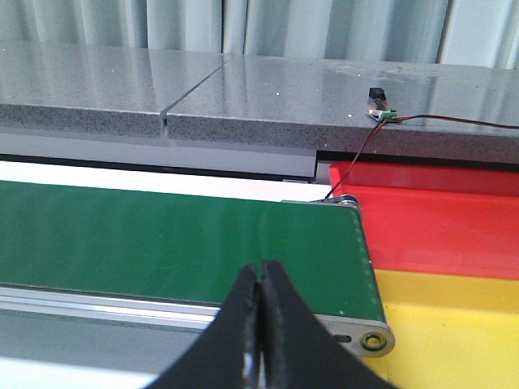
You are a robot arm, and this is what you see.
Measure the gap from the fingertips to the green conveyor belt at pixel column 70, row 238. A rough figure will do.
My estimate: 0.26 meters.

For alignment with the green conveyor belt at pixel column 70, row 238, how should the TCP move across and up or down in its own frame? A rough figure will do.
The gripper should go 0.16 meters to the left and 0.09 meters down.

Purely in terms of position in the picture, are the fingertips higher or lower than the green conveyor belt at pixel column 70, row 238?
In the picture, the fingertips appear lower than the green conveyor belt at pixel column 70, row 238.

